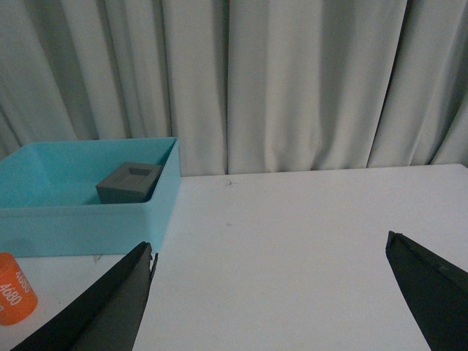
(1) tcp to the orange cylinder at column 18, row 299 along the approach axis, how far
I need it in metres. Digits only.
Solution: 0.153
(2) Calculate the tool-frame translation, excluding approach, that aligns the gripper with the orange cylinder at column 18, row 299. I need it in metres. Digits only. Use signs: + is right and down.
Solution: -0.271, 0.232
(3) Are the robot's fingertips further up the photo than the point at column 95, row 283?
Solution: yes
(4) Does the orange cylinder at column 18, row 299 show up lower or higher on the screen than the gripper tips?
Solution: lower
